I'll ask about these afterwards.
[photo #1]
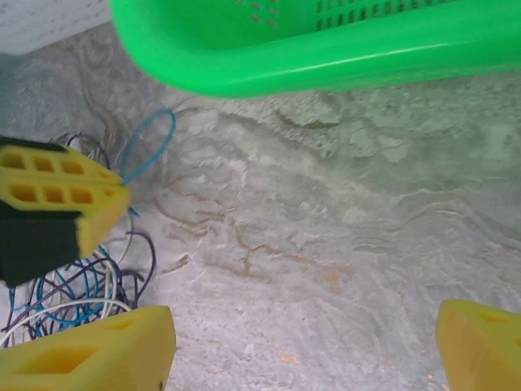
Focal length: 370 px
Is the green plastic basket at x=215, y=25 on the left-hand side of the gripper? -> Yes
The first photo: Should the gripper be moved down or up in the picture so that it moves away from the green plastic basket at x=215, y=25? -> down
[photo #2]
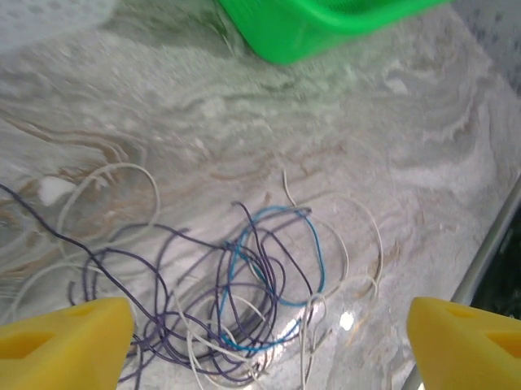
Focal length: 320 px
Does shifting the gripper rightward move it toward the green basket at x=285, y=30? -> Yes
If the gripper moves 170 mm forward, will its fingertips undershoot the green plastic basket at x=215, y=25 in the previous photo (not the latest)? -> No
